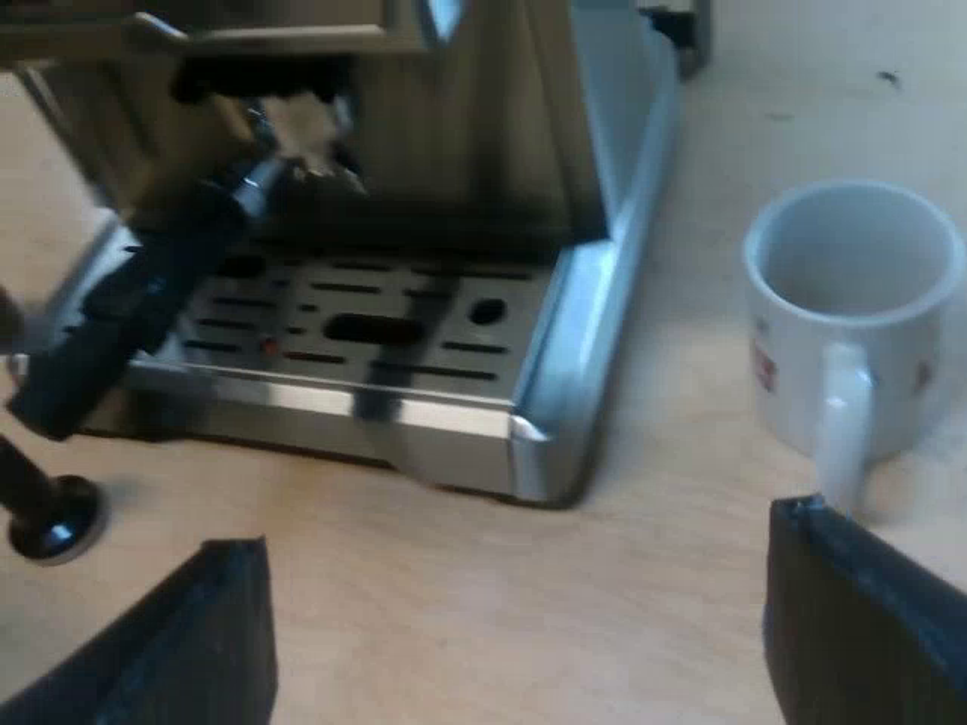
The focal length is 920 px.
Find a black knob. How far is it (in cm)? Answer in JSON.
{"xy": [46, 512], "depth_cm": 47.4}
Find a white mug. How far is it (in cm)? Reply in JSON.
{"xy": [854, 302], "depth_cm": 43.2}
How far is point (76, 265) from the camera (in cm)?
55.1
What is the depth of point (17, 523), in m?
0.48
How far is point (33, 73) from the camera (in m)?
0.48
